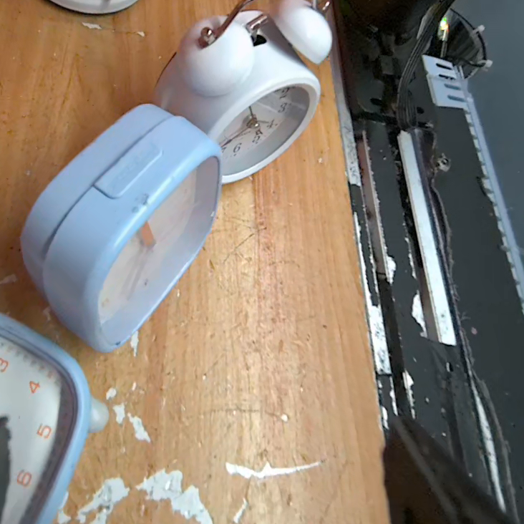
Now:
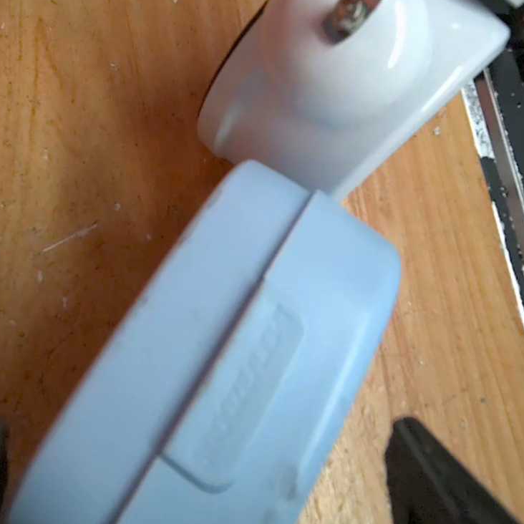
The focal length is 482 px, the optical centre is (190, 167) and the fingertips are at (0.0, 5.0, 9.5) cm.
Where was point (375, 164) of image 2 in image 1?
[230, 124]
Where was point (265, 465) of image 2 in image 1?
[136, 193]
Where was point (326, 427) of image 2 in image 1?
[164, 185]
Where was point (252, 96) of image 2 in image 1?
[173, 83]
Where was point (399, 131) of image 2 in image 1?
[239, 102]
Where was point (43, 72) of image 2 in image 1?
[73, 82]
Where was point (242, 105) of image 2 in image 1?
[170, 90]
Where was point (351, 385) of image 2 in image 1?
[181, 175]
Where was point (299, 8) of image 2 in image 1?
[191, 33]
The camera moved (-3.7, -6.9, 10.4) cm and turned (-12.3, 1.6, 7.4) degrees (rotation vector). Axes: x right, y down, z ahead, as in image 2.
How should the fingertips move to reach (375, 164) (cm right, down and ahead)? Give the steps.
Same point in image 1: (230, 124)
Lens distortion: small
Without the rotation = (230, 124) rotated by (12.3, -1.6, -7.4) degrees = (205, 12)
Shift in x = 205 - 375 = -170 px
Pixels from centre = 205 - 190 = 15 px
Depth = (focal length * move right - pixels from centre * move ahead) / shift = (482 * (-3.7) - 15 * 10.4) / (-170) = (-1783.4 - 156) / (-170) = -1939.4 / (-170) = 11.4 cm
Right of the camera = (x - centre x) * depth / focal length = (375 - 190) * 11.4 / 482 = 4.4 cm
Down from the camera = (y - centre y) * depth / focal length = (164 - 167) * 11.4 / 482 = -0.1 cm
From the fingertips = (right, down, depth) - fingertips = (4.4, -0.1, 11.4) - (0.0, 5.0, 9.5) = (4.4, -5.1, 1.9) cm
Between the fingers? no
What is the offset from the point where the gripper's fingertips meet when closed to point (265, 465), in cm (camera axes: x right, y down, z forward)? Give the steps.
Same point in image 1: (136, 193)
Lens distortion: small
Without the rotation = (136, 193) rotated by (12.3, -1.6, -7.4) degrees = (119, 97)
Shift in y = 97 - 465 = -368 px
Pixels from centre = 97 - 167 = -70 px
Depth = (focal length * move down - pixels from centre * move ahead) / shift = (482 * (-6.9) - (-70) * 10.4) / (-368) = (-3325.8 - (-728)) / (-368) = -2597.8 / (-368) = 7.1 cm
Right of the camera ≈ 1.1 cm
Down from the camera ≈ 4.1 cm
From the fingertips = (right, down, depth) - fingertips = (1.1, 4.1, 7.1) - (0.0, 5.0, 9.5) = (1.1, -0.9, -2.4) cm
Between the fingers? no
